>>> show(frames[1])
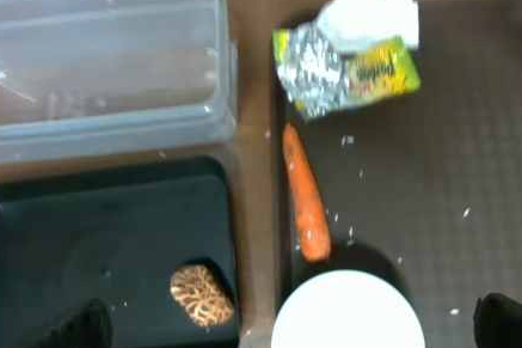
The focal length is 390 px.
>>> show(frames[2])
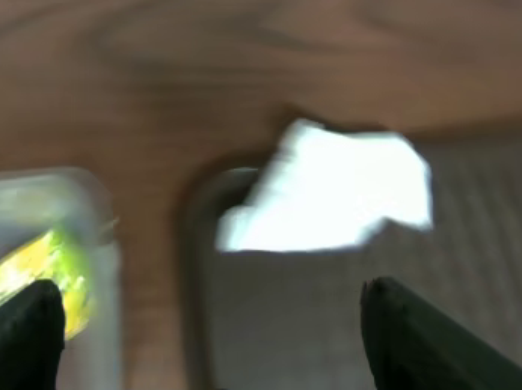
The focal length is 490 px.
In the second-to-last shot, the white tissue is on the right.
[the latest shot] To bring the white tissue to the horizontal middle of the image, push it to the left.
